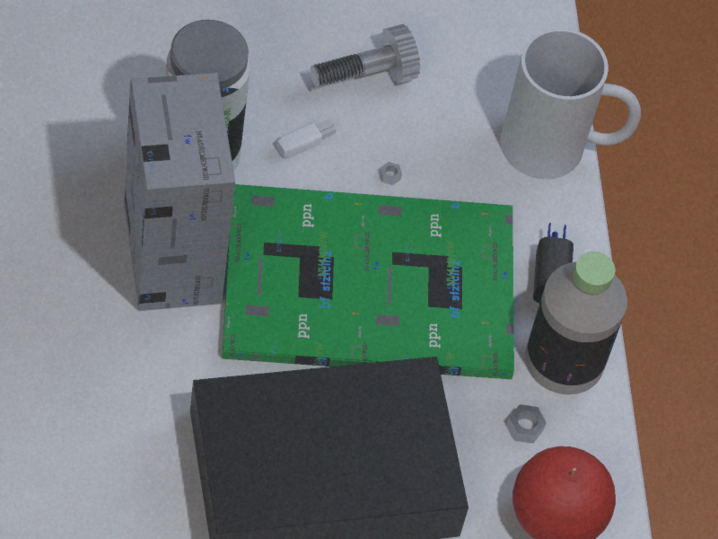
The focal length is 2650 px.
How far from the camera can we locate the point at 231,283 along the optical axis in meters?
2.111

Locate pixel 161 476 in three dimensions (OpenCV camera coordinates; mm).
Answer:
(-151, 158, 2028)

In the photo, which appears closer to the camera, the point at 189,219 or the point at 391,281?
the point at 189,219

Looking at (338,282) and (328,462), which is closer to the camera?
(328,462)

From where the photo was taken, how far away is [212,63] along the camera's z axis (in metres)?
2.053

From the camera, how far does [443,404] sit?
2.028m

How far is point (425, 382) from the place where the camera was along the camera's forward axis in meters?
2.037

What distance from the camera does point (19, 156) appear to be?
216.8cm

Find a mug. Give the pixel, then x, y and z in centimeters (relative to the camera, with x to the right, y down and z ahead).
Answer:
(555, 121), at (15.9, -11.9, 214.0)

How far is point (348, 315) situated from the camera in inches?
82.93

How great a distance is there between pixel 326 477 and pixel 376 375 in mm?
98

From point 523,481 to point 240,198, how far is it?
34.7 cm

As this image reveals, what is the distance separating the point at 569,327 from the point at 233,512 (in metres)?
0.294

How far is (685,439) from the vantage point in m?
2.944

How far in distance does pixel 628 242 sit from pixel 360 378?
1.094 metres

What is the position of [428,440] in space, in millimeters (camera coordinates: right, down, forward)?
(53, 130, 2010)

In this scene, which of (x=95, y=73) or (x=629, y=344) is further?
(x=629, y=344)

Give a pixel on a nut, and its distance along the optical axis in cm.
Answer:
(529,415), 208.1 cm

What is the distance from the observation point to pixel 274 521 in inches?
77.20
